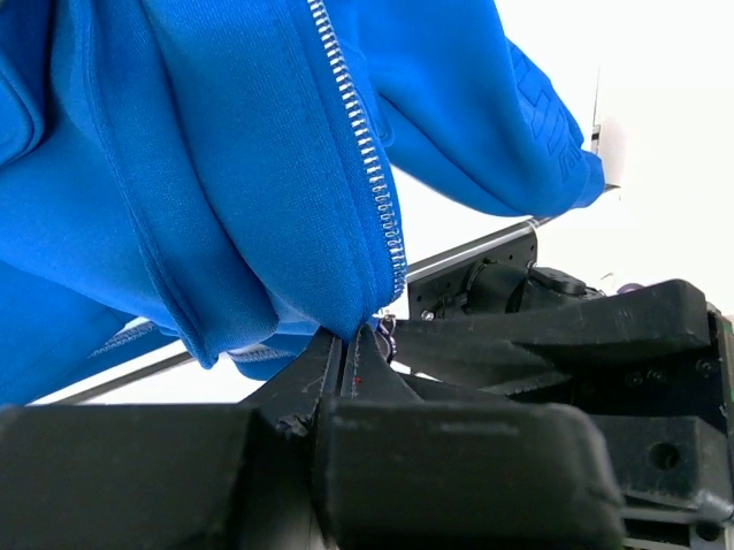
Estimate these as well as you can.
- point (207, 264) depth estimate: 13.6 cm
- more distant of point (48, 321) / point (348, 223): point (48, 321)
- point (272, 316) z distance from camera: 14.7 cm
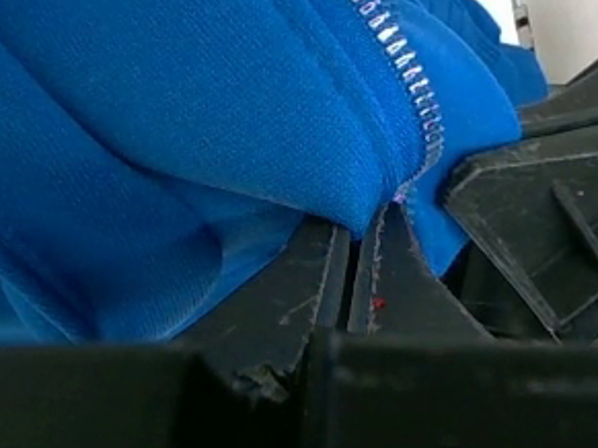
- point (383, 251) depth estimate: 11.4 cm
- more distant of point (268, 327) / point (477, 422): point (268, 327)
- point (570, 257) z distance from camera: 22.7 cm
